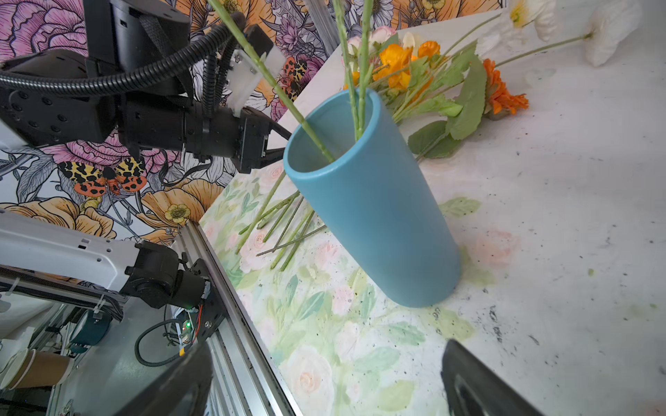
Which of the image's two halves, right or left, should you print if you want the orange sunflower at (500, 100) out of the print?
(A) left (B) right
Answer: (A)
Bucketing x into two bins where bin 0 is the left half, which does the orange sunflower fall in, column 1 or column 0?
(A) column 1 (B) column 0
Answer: (A)
